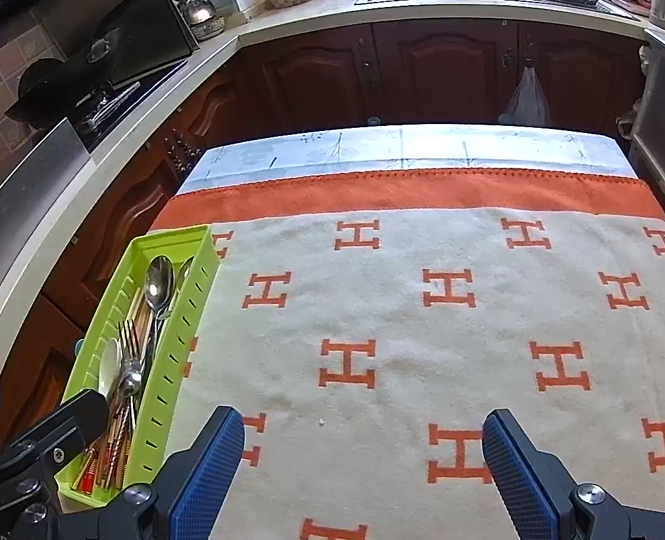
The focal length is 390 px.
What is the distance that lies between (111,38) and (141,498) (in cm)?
89.0

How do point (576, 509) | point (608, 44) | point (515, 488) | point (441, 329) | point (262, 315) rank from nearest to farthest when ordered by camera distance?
point (576, 509), point (515, 488), point (441, 329), point (262, 315), point (608, 44)

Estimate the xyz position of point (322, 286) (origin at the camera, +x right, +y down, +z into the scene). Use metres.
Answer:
(-0.010, 0.016, 0.375)

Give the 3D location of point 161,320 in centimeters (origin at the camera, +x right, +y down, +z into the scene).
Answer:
(-18.0, 4.8, 38.2)

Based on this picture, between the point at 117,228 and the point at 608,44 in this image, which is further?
the point at 608,44

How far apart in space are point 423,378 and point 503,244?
0.165 metres

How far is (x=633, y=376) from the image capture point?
9.47 inches

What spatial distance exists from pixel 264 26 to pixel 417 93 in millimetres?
452

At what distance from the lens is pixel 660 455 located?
0.629 feet

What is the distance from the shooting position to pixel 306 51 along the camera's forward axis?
92.1 centimetres

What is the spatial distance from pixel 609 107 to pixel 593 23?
260 millimetres

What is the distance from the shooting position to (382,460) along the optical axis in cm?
25.5

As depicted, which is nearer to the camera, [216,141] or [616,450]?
[616,450]

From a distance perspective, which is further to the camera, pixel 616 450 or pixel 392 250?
pixel 392 250

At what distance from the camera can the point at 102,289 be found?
0.549 meters

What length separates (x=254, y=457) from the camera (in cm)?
27.7

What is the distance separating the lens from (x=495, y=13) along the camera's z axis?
0.739m

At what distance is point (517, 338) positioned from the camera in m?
0.293

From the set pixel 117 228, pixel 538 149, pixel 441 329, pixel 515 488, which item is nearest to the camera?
pixel 515 488

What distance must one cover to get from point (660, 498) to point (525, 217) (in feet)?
1.003

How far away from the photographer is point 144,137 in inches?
23.96

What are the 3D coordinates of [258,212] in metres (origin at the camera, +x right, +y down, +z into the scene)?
(-0.093, -0.073, 0.478)

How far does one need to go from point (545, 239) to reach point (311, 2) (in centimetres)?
112.7
